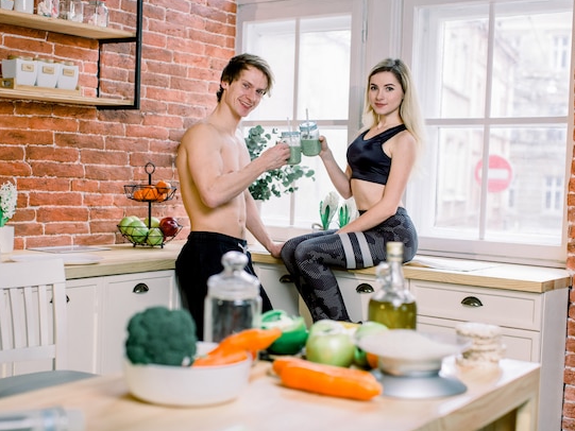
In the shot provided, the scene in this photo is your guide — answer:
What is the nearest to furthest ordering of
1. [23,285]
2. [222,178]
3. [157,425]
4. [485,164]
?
1. [157,425]
2. [23,285]
3. [222,178]
4. [485,164]

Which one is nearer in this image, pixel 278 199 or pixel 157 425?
pixel 157 425

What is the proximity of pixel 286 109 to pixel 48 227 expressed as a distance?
154 cm

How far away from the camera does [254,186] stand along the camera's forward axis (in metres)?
4.40

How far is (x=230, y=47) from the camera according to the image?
4.95 meters

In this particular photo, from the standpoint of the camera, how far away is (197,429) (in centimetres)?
142

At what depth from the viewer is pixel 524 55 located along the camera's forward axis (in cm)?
407

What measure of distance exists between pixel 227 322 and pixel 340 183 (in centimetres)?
226

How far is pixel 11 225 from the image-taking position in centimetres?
383

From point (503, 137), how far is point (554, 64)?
41 cm

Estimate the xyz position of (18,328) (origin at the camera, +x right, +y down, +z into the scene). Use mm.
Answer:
(-835, 352, 2609)

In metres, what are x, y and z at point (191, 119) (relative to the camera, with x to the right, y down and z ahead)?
(-0.54, -0.54, 4.72)

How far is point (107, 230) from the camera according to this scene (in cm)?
427

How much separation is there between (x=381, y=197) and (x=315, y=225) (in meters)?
0.63

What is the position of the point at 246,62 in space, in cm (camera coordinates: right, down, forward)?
(-18, -66, 364)

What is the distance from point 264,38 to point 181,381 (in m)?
3.68

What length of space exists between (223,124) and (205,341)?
6.55 feet

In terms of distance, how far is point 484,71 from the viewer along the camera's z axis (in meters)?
4.11

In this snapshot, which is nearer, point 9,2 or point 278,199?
point 9,2

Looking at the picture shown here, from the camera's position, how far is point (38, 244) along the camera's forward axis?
395cm

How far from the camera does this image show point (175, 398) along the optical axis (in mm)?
1532

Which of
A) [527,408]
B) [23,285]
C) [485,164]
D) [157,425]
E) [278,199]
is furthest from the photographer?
[278,199]

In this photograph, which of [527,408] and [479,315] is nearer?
[527,408]
